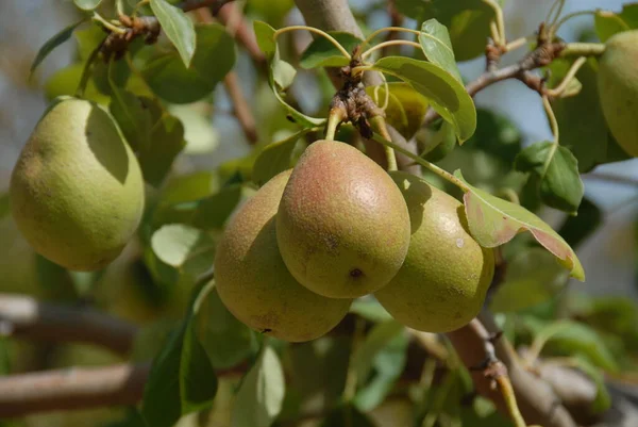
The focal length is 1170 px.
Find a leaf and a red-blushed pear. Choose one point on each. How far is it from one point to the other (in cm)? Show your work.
Leaf: pixel (510, 224), depth ~ 53.6 cm
Red-blushed pear: pixel (268, 275), depth ~ 52.7 cm
Gap across the image ~ 11.3 cm
Depth gap = 53.6 - 52.7 = 0.9 cm
Total distance = sqrt(gap across the image**2 + depth gap**2) = sqrt(11.3**2 + 0.9**2) = 11.3 cm
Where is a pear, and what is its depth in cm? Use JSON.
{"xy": [78, 187], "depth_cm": 59.7}
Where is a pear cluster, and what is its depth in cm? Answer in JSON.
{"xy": [349, 249], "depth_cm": 50.0}
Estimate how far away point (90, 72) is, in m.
0.677
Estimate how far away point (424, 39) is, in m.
0.558
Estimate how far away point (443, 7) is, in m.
0.686
